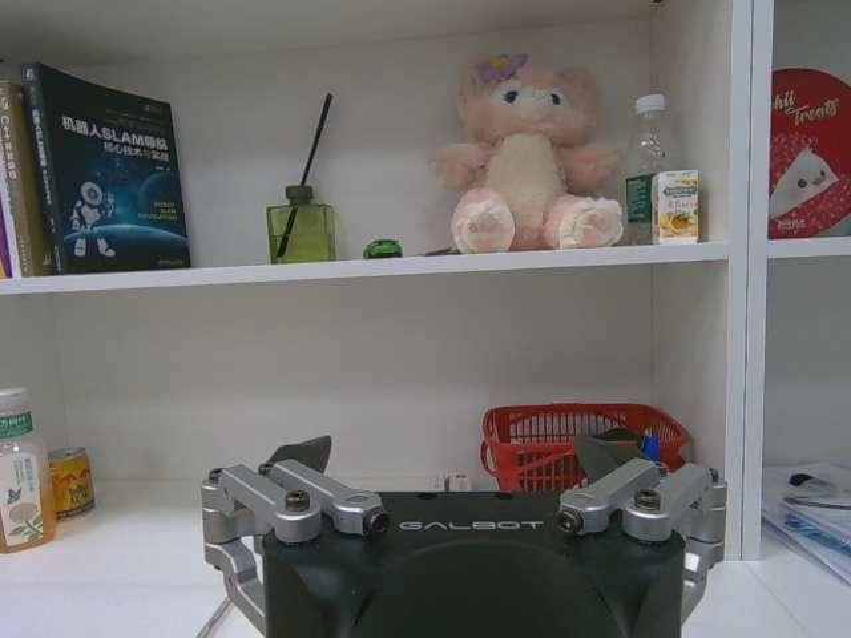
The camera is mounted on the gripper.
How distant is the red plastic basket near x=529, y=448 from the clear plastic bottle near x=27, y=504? It's about 641 mm.
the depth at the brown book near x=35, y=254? The camera is 646 mm from the brown book near x=35, y=254.
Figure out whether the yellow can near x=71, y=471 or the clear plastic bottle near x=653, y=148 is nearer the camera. The clear plastic bottle, by the look of it.
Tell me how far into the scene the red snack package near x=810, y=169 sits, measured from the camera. I'd say 667 mm.
